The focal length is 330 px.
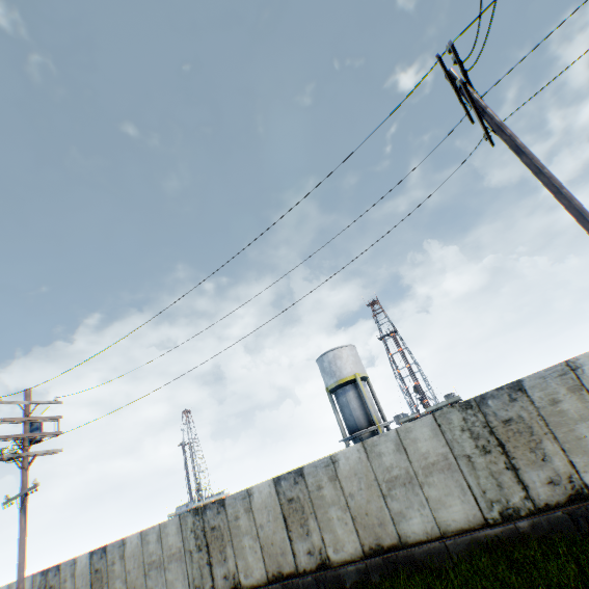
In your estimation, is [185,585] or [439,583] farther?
[185,585]

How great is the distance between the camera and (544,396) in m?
8.30

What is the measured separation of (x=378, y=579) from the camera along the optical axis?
9102 mm

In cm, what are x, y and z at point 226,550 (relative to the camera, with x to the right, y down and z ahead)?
(-241, 933, 1189)

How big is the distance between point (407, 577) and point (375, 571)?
1207 millimetres

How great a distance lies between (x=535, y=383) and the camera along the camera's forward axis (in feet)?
27.8

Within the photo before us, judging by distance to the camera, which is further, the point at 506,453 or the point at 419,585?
the point at 506,453

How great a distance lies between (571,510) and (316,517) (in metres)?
6.95

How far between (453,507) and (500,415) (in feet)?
9.24

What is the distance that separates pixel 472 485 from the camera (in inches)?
338

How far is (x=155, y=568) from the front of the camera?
13.3 meters

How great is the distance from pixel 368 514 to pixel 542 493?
4.68 meters

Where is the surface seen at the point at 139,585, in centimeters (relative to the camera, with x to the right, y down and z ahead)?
(-629, 1196, 1352)

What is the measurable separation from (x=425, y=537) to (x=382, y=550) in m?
1.34

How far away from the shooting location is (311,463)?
11.1 m

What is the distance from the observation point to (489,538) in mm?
8064

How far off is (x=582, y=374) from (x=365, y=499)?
6.90 metres

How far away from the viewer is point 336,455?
10.7 metres

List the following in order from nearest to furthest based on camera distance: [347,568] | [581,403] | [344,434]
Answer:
[581,403] → [347,568] → [344,434]

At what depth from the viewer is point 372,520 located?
9.64 m

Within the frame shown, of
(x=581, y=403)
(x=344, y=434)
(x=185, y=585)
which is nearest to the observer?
(x=581, y=403)

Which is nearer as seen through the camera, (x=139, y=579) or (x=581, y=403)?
(x=581, y=403)

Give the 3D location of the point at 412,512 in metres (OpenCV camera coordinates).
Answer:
(3.40, 6.25, 9.14)
